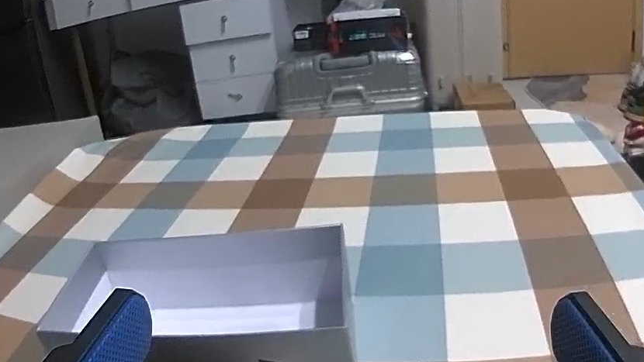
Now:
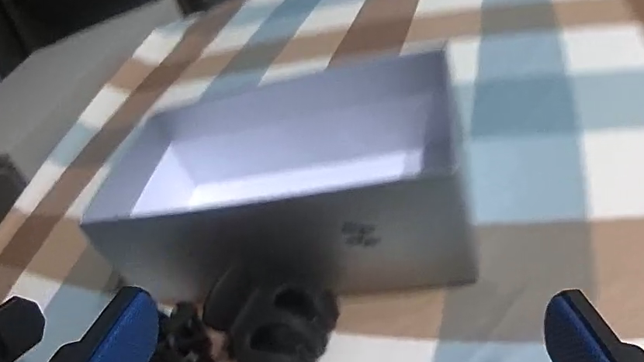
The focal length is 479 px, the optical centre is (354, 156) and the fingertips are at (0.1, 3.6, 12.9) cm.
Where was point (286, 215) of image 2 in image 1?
[216, 350]
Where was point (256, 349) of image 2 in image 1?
out of view
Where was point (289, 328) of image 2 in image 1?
out of view
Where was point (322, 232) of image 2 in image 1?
out of view
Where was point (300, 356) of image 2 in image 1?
out of view
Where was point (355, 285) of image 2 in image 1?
out of view
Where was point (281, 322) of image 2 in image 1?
out of view
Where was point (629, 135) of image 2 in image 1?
[488, 296]
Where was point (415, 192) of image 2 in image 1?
[313, 340]
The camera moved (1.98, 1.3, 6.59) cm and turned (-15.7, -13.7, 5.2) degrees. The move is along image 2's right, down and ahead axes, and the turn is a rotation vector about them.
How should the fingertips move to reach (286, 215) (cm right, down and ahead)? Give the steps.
Same point in image 1: (216, 350)
Lens distortion: too large to triangulate
Estimated depth ≈ 18.0 cm
Right of the camera = (x - centre x) · depth / focal length = (286 - 354) · 18.0 / 479 = -2.6 cm
Down from the camera = (y - centre y) · depth / focal length = (215 - 156) · 18.0 / 479 = 2.2 cm
Offset = (right, down, depth) - fingertips = (-2.6, 2.2, 18.0) - (0.1, 3.6, 12.9) = (-2.7, -1.4, 5.1) cm
If I closed now, would that point be between the fingertips? no
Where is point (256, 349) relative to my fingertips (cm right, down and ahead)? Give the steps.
Same point in image 1: out of view, so can't triangulate
Estimated depth ≈ 17.3 cm
Right of the camera ≈ -3.8 cm
Down from the camera ≈ 7.5 cm
Offset = (right, down, depth) - fingertips = (-3.8, 7.5, 17.3) - (0.1, 3.6, 12.9) = (-3.9, 3.9, 4.4) cm
If I closed now, would that point be between the fingertips? no
